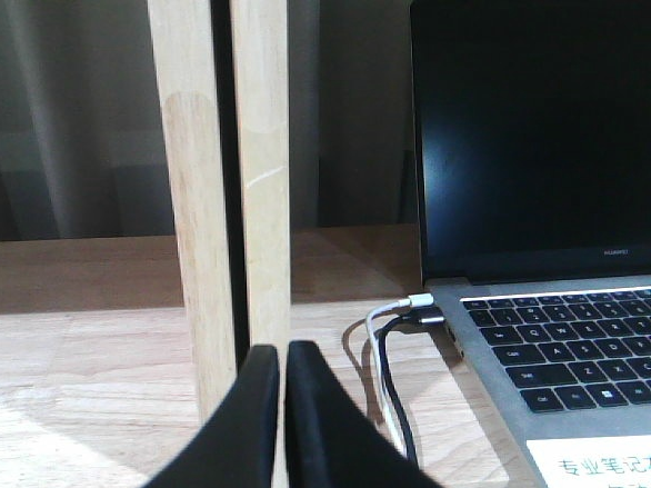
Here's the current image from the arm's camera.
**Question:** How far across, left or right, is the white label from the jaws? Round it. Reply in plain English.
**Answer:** The off-center distance of the white label from the gripper centerline is 0.16 m to the right.

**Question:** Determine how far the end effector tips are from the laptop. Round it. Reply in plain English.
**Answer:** The separation between the fingertips and the laptop measures 0.38 m.

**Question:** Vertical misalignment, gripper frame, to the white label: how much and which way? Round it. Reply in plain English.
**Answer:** In the tool frame, the up-or-down offset from the tool line to the white label is 0.13 m down.

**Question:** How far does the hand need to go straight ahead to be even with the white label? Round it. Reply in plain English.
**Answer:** The along-axis distance from the fingertips to the white label works out to 0.10 m.

